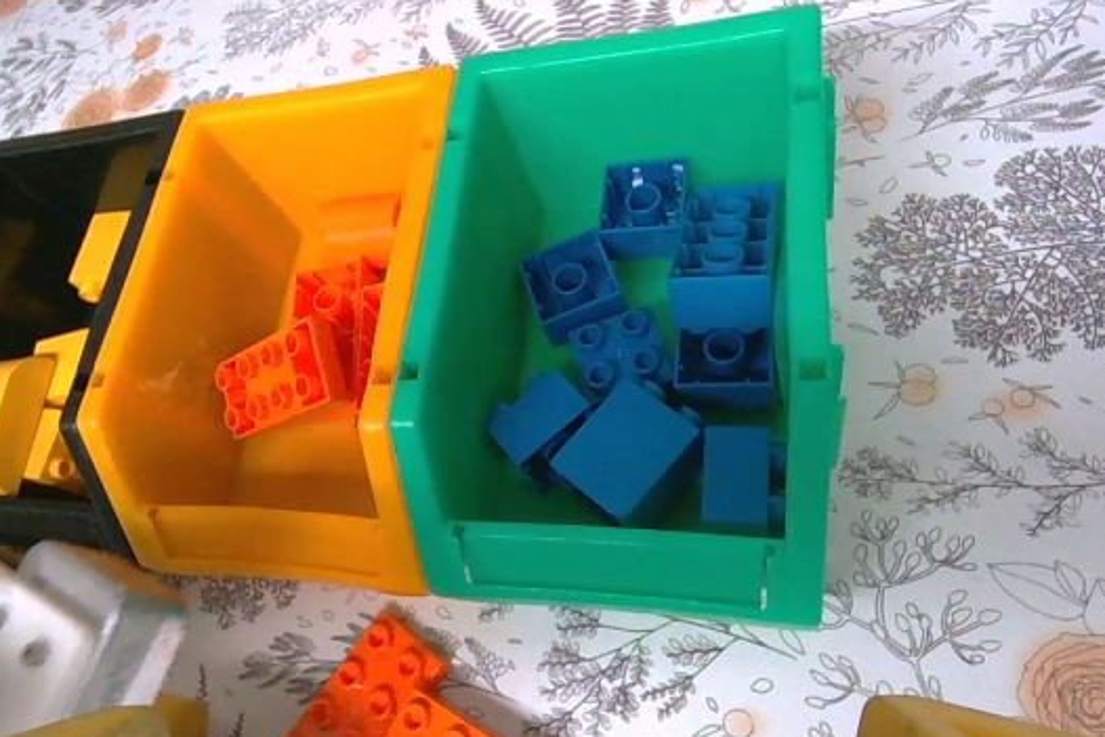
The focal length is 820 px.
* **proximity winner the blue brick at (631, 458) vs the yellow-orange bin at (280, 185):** the blue brick
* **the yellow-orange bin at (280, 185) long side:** 0.182 meters
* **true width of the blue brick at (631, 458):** 0.039 meters
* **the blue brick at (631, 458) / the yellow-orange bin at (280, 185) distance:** 0.201 meters
